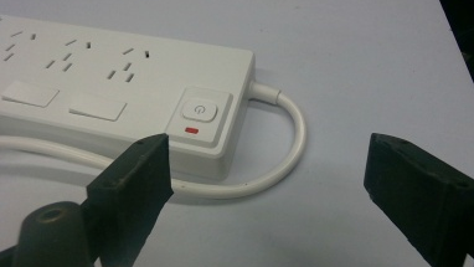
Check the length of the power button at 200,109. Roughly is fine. Looks like 19 mm.
